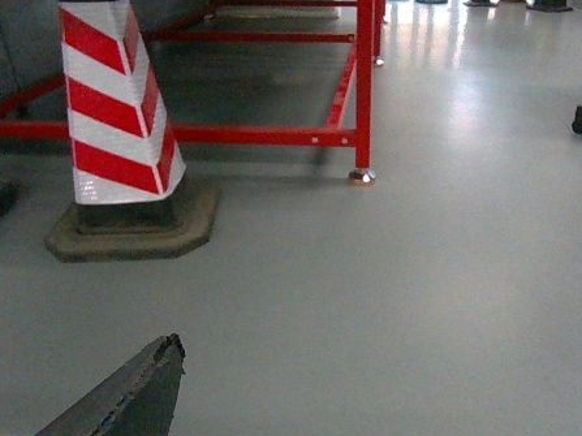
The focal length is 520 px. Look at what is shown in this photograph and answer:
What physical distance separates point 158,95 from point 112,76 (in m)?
0.15

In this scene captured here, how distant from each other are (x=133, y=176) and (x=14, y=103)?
0.92 metres

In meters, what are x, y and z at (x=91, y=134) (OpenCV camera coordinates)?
(-0.416, -0.175, 1.145)

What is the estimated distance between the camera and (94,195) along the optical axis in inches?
47.08

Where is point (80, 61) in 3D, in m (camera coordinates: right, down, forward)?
(-0.417, -0.311, 1.090)

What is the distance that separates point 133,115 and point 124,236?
10.70 inches

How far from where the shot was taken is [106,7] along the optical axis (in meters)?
1.05

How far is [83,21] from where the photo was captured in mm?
1061

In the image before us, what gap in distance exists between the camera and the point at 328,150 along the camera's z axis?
1.69 metres

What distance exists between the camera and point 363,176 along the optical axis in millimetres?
1455

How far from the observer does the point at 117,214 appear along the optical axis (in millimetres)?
1211

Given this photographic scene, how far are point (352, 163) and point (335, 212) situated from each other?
31.3cm

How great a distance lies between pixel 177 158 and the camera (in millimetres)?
1316

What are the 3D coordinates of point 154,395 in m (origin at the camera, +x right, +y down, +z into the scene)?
(-0.024, 0.031, 0.092)

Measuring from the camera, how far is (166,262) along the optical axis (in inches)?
45.84

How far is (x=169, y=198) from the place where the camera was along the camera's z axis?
1.22 metres

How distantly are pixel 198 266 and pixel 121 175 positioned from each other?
0.26 metres
